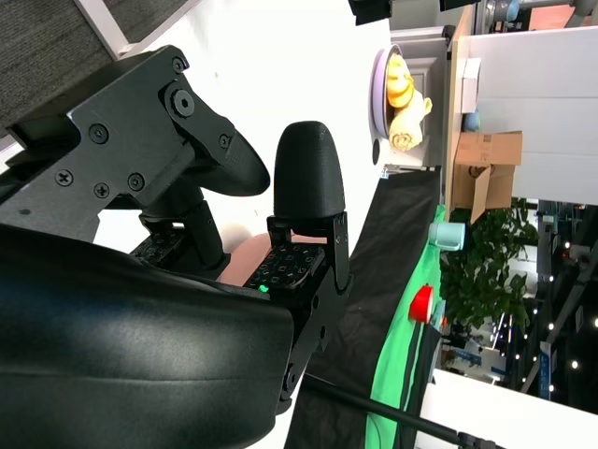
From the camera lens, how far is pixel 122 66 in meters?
0.08

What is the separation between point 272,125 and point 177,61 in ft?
1.13

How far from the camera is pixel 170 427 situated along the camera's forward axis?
0.07 m

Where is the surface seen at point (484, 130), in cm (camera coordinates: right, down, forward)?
(104.8, -55.2, 209.6)

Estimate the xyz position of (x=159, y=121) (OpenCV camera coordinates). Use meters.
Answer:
(-0.033, -0.025, 0.086)

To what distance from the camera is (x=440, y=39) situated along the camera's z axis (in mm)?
1678

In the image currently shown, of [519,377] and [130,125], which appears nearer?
[130,125]

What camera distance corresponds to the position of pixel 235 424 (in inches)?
3.14

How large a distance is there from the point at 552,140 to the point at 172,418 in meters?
2.45

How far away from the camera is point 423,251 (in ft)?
3.35

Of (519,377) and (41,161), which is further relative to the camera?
(519,377)

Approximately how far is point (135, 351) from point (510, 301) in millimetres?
3998

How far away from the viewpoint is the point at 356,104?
672 millimetres

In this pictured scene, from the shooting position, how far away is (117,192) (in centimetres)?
7.8

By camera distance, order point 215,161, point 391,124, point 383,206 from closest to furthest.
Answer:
point 215,161, point 391,124, point 383,206

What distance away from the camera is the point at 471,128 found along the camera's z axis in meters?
2.07

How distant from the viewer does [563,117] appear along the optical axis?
190.9 centimetres

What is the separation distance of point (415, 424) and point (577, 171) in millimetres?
2045

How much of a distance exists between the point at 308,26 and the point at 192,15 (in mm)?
224

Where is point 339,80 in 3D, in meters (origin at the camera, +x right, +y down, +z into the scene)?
(0.061, -0.235, 0.591)

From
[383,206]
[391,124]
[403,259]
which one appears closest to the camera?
[391,124]

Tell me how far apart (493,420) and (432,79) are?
1.57 meters

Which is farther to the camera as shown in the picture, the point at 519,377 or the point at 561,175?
the point at 519,377
